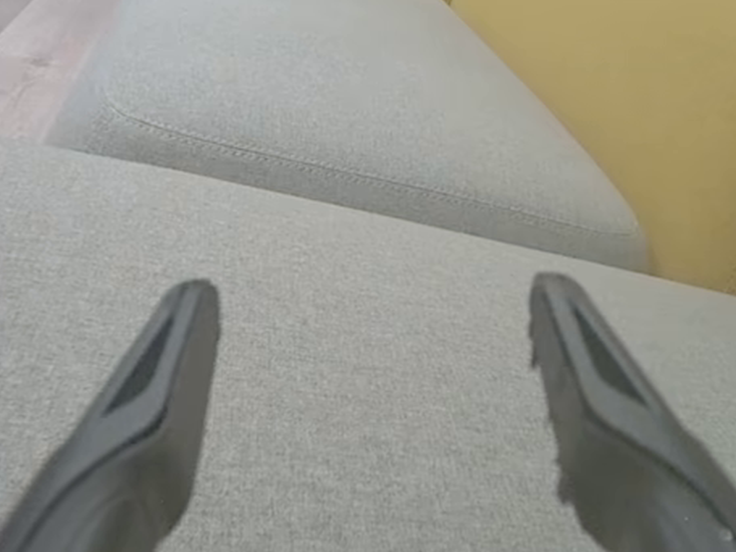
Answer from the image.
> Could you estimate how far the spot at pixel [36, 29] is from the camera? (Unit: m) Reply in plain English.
The spot at pixel [36, 29] lies at roughly 1.649 m from the camera.
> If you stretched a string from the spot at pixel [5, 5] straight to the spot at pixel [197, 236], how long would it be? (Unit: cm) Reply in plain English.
The direct distance between the spot at pixel [5, 5] and the spot at pixel [197, 236] works out to 162.9 cm.
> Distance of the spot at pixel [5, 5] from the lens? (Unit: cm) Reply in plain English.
The distance from the camera to the spot at pixel [5, 5] is 173.0 cm.
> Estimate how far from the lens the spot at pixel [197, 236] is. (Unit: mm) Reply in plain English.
From the lens, the spot at pixel [197, 236] is about 397 mm away.
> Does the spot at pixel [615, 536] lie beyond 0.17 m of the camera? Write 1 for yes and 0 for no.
0
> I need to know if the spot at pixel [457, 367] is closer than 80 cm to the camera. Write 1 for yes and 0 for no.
1
